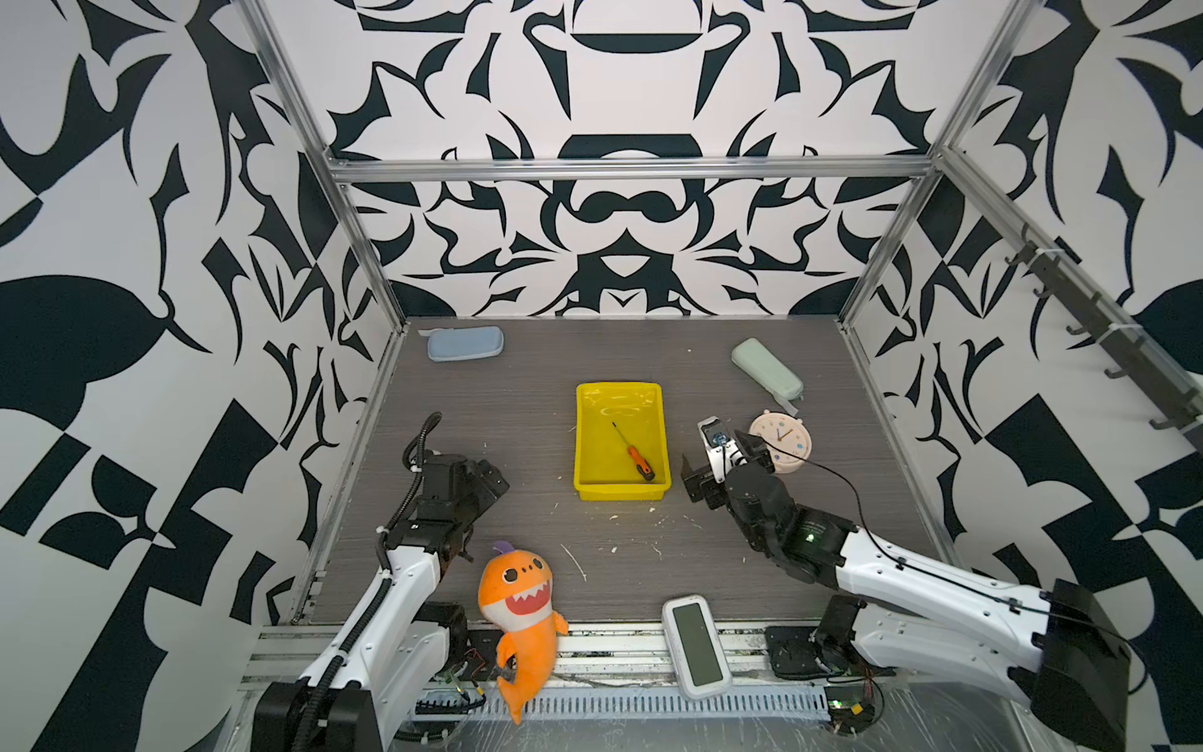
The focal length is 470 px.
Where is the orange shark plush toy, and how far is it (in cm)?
(515, 587), 74.5 cm
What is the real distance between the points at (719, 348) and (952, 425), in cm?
48.8
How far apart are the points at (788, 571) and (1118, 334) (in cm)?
51.0
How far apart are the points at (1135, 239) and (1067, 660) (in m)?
0.538
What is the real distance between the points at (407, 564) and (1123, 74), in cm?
109.4
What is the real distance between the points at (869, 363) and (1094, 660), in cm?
84.1
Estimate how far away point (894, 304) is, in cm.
109.8
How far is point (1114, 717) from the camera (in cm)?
41.2
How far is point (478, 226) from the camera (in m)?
1.074
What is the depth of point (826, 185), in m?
1.005
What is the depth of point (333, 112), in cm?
88.3
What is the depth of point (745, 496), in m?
0.580
